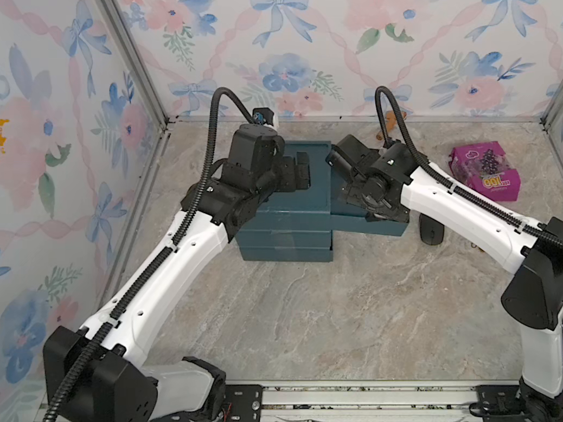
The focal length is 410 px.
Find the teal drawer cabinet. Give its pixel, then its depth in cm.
(291, 227), 81.9 cm
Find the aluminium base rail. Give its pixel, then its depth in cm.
(442, 412), 76.5 cm
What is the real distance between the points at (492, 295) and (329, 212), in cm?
43.4
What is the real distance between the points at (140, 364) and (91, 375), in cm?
4.7
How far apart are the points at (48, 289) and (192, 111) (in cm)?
63.7
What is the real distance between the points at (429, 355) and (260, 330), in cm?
35.3
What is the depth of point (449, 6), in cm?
99.4
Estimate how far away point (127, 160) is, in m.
1.092
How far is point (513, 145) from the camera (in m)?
1.181
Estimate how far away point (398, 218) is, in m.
0.774
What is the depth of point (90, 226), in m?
0.918
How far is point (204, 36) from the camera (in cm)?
105.4
